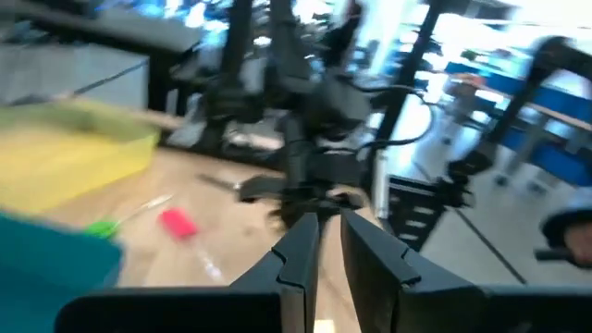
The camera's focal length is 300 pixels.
the blue tray at (60, 264) left or right of hand: left
in-hand camera vertical offset from the tool axis to the blue tray at (60, 264): down by 5.8 in
forward gripper travel left to the blue tray at (60, 264): 6.5 in
